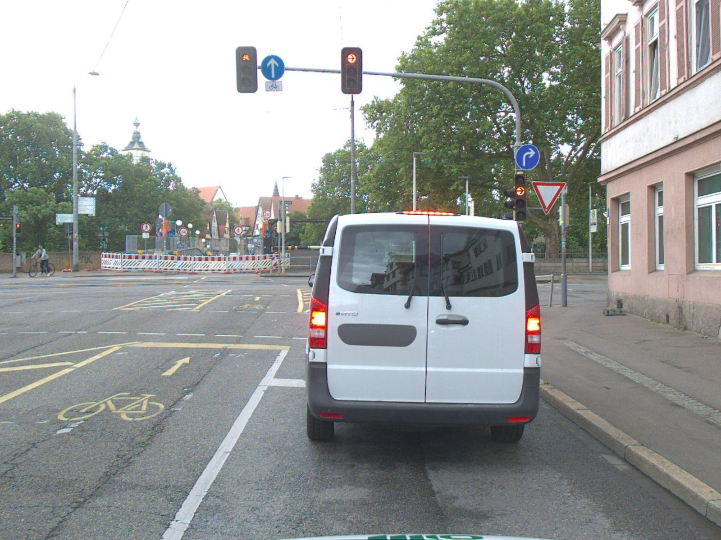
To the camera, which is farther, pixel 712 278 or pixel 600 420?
pixel 712 278

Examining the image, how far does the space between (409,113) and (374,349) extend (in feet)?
129

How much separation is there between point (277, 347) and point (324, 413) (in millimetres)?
6770

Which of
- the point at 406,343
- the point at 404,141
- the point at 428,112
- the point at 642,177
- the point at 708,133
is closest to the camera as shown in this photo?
the point at 406,343

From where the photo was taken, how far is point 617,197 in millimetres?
18644

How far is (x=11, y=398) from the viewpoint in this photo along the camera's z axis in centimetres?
783

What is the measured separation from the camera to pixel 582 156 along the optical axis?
46.0 meters

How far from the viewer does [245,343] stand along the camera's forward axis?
12391 millimetres

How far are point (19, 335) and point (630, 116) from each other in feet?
45.6

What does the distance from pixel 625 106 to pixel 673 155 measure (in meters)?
3.09

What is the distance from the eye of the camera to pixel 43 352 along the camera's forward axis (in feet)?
36.2

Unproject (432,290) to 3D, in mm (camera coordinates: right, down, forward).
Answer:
(539, 143, 5409)

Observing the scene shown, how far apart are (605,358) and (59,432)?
25.2 ft

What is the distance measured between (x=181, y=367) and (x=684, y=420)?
6.40 m

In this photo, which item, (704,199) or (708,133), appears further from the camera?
(704,199)

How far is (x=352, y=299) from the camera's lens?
5438mm

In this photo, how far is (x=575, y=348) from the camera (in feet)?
38.9

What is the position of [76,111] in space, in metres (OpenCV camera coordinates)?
(-17.80, -9.49, 46.26)

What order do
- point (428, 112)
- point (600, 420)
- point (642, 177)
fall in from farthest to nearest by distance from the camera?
point (428, 112), point (642, 177), point (600, 420)

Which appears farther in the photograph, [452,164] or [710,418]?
[452,164]

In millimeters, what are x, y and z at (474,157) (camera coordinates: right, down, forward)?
(6680, -6248, 42229)

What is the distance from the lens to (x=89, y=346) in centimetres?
1175

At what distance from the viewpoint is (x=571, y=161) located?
4866 centimetres
